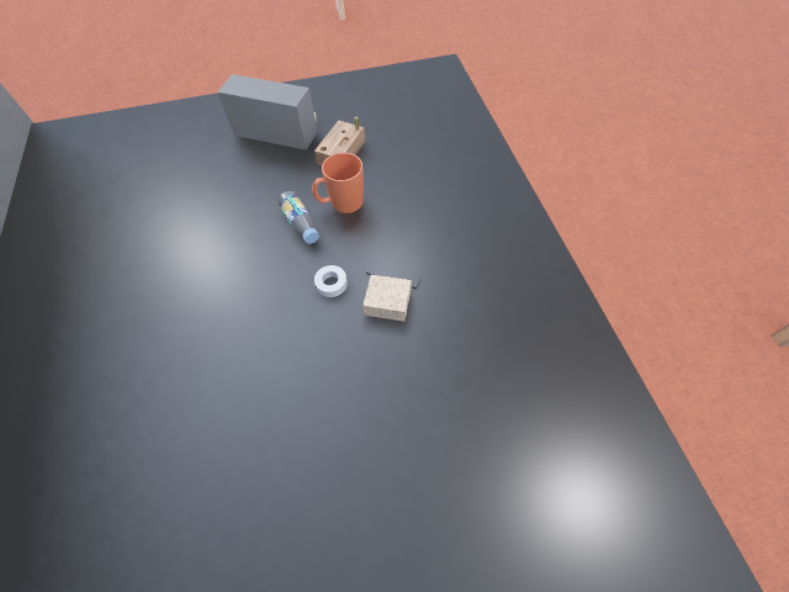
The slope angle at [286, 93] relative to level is 0 degrees.
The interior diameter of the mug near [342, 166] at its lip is 7.7 cm.
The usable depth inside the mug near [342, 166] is 9.7 cm.
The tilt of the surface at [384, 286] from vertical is 90 degrees.
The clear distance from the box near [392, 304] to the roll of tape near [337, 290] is 4.8 cm.
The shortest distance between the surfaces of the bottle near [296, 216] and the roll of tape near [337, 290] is 7.4 cm.
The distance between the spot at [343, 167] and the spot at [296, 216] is 14.9 cm.
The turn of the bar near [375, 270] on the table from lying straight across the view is 21 degrees.
